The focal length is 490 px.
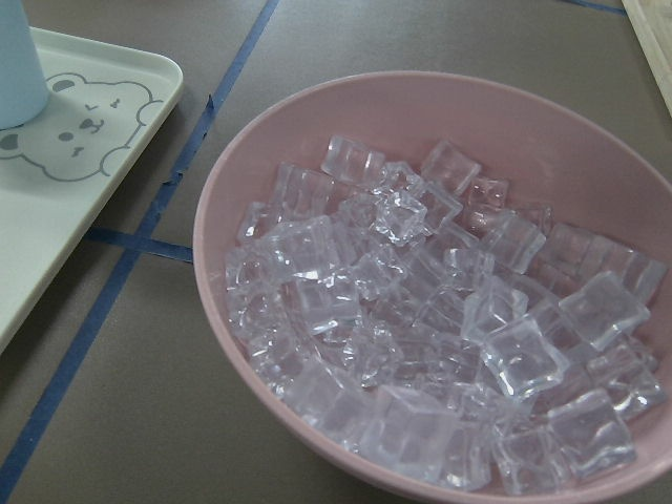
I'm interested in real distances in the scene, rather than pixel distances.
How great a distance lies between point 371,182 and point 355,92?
0.045 metres

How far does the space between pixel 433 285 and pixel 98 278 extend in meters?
0.183

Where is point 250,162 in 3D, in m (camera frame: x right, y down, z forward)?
(-0.038, -0.041, 0.218)

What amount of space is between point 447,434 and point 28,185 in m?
0.286

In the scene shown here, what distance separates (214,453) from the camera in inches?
8.89

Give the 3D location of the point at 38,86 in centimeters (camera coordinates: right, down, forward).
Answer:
(-20.4, -11.5, 33.3)

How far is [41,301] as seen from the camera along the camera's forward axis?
26.1cm

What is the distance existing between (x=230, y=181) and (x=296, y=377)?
87 mm

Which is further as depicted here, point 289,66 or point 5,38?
point 289,66

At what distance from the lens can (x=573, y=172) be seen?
0.250m

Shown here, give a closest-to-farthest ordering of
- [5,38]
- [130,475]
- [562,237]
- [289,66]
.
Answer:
[130,475], [562,237], [5,38], [289,66]

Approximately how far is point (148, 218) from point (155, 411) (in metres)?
0.119

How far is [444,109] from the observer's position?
10.12 inches

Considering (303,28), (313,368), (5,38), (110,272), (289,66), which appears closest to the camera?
(313,368)

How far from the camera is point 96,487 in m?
0.214

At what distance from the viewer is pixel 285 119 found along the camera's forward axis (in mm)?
232

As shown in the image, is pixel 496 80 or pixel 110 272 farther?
pixel 496 80

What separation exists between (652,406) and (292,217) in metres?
0.169

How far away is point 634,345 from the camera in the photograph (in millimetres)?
211

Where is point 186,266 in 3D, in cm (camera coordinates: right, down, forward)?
(-8.7, 0.6, 28.2)

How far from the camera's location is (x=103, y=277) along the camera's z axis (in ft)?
0.896

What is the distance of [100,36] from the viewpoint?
400 millimetres

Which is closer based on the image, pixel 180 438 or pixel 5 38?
pixel 180 438
